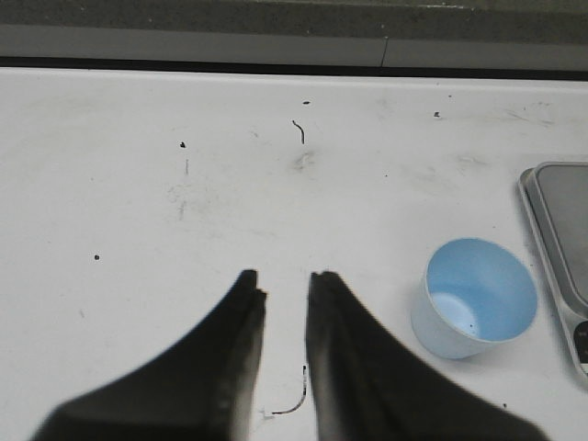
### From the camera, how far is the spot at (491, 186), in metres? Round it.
0.45

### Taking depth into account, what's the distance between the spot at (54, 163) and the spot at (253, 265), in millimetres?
233

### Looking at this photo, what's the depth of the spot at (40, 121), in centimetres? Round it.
49

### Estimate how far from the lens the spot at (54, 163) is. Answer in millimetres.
457

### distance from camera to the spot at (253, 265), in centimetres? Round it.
40

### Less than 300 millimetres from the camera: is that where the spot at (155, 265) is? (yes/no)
No

